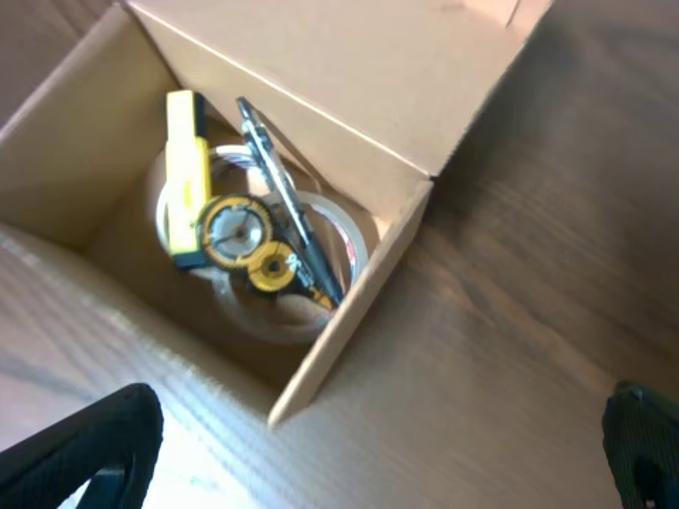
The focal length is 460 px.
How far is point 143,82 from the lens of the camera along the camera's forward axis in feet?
0.929

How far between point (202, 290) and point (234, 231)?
7.0cm

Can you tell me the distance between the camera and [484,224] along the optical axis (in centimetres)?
30.3

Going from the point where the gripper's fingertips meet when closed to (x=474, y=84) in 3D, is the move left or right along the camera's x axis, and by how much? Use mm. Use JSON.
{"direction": "right", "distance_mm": 62}

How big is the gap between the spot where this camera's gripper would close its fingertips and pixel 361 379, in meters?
0.198

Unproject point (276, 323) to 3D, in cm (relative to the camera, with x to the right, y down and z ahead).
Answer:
(-3.9, 4.3, 29.4)

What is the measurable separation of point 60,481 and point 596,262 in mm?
306

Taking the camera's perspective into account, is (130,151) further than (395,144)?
Yes

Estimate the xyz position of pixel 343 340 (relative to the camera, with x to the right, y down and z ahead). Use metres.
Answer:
(0.003, 0.047, 0.254)

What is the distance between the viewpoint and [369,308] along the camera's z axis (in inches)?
11.71

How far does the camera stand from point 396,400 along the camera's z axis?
0.283 metres

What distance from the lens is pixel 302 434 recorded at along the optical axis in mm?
283

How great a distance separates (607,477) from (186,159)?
31.8 cm

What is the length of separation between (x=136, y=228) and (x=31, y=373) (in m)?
0.111

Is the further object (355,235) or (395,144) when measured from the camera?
(355,235)

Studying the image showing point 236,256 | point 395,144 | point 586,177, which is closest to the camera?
point 395,144

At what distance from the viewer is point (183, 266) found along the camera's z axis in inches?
10.77

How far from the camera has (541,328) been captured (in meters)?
0.284

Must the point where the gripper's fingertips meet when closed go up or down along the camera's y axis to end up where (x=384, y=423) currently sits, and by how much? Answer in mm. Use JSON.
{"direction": "down", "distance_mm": 69}

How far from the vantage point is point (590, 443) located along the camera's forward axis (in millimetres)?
266

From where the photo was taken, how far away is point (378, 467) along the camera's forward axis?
0.903ft

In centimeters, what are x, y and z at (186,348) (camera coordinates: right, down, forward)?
(-7.4, 4.6, 22.9)

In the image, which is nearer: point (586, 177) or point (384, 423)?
point (384, 423)

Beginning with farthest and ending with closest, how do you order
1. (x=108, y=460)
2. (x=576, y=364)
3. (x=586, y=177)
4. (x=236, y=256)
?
(x=586, y=177) > (x=576, y=364) > (x=236, y=256) > (x=108, y=460)

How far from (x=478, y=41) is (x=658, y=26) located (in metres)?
0.193

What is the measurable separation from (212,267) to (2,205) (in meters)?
0.107

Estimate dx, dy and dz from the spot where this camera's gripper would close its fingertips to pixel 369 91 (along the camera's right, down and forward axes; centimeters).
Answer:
(0.8, -11.6, 13.2)
